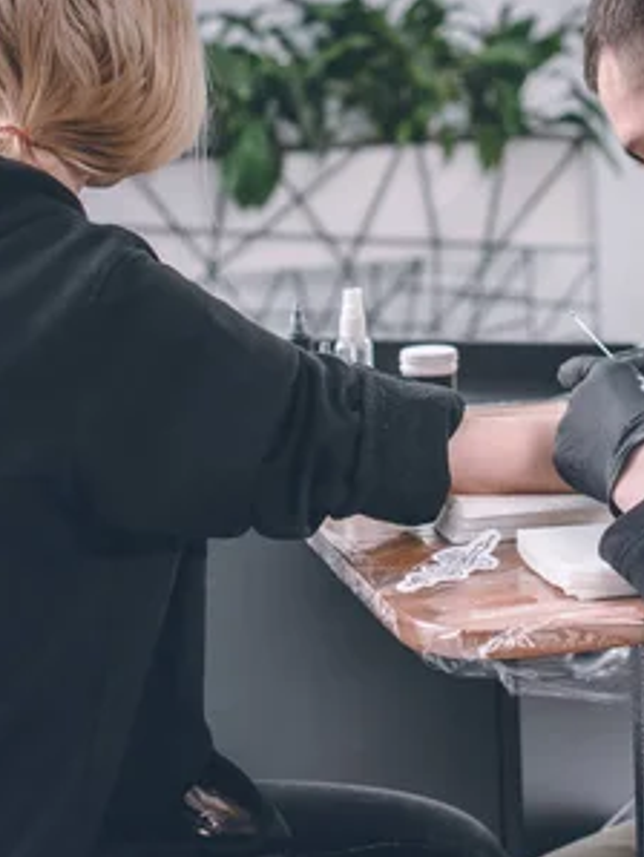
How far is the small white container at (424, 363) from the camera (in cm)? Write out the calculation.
Endpoints: (397, 366), (459, 366)
Actual size ≈ 5.1 cm
Apparent size = 459 - 397 = 62 px
Focal length ≈ 2090 px
Depth = focal length * actual size / apparent size = 2090 * 5.1 / 62 = 171.9 cm
